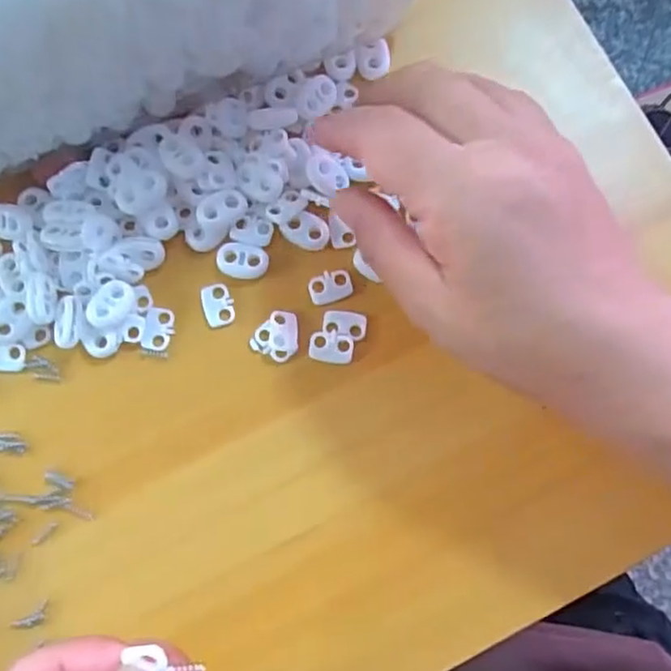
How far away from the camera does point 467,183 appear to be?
183 millimetres

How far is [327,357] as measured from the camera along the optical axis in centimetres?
26.7

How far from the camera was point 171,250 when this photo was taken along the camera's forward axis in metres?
0.275

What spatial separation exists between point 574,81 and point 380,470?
0.202m

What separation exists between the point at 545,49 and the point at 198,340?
0.691 ft

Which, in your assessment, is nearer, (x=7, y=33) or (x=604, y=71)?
(x=7, y=33)

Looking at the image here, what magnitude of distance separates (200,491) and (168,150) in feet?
0.468

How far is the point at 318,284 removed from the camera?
27.3 centimetres

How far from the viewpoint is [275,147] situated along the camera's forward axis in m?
0.274

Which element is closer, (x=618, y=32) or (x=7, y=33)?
(x=7, y=33)

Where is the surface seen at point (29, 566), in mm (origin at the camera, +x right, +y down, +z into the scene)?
(-122, 92, 252)

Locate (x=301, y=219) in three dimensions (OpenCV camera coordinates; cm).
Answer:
(-1.5, -5.1, 27.4)

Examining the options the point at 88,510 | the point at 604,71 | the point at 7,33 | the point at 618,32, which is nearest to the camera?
the point at 7,33

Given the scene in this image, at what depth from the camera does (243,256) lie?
0.272 m

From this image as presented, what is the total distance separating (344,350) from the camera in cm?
26.7

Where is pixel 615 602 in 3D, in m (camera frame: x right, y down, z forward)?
(0.154, 0.147, 0.346)

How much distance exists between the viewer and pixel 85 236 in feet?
0.853

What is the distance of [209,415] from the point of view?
263 mm

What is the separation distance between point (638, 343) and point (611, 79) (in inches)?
6.54

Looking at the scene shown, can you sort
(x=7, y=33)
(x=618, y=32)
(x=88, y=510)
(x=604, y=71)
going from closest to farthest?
(x=7, y=33) < (x=88, y=510) < (x=604, y=71) < (x=618, y=32)

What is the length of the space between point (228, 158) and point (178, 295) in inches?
2.50

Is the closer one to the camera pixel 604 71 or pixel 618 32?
pixel 604 71

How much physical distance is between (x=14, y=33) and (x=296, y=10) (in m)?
0.104
